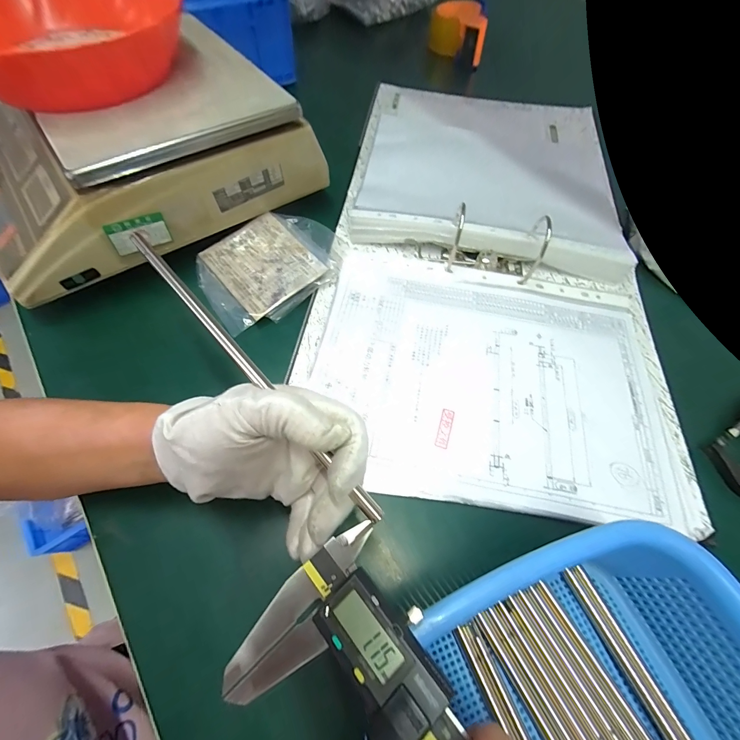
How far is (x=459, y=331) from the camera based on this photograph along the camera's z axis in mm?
323

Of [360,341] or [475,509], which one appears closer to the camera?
[475,509]

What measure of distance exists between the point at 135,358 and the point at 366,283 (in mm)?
274

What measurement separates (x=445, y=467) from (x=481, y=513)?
4.2cm

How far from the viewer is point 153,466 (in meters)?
0.199

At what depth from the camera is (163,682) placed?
202mm

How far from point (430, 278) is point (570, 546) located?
0.848 feet

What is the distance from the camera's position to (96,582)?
0.811m

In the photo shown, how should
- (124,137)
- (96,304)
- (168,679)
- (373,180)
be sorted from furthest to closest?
(373,180) > (96,304) > (124,137) > (168,679)

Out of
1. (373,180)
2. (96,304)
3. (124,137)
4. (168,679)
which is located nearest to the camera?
(168,679)

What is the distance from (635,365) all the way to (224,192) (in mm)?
427

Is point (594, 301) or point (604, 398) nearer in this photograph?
point (604, 398)

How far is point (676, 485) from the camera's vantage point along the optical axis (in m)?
0.258

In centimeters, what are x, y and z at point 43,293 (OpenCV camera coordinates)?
(-28.3, -6.7, 28.7)

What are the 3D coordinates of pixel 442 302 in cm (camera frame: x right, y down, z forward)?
(7.4, -6.8, 33.8)

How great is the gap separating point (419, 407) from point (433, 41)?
2.332 feet

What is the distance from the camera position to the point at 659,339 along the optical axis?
13.19 inches

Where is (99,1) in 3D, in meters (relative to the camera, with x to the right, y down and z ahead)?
(-0.265, -0.361, 0.325)

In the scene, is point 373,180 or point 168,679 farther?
point 373,180

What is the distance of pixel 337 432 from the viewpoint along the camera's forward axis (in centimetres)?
16.9

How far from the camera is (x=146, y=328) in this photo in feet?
1.192

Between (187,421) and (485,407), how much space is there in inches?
8.89

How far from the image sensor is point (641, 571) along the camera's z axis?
212mm
